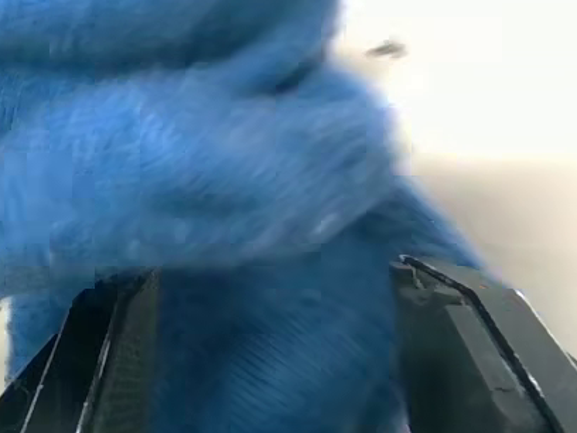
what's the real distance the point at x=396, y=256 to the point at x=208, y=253 5.2cm.
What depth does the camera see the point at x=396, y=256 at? 11.1cm.
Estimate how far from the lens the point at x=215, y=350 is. 10.2cm.
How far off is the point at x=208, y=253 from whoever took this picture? 6.9cm.
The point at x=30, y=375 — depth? 6.4cm.
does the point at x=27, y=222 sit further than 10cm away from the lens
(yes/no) No.
